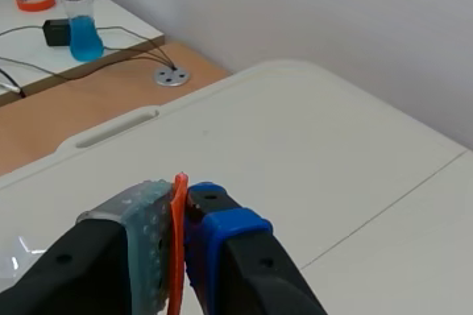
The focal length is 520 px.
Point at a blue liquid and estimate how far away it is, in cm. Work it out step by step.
Location: (86, 45)
Edges: (86, 16), (86, 61)
Size in pixels = 61 − 16 = 45 px
Physical size ≈ 8.9 cm
Distance = focal length × physical size / size in pixels = 520 × 8.9 / 45 = 102.8 cm
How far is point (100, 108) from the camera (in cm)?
96.5
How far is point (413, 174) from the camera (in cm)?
53.3
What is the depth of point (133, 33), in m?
1.15
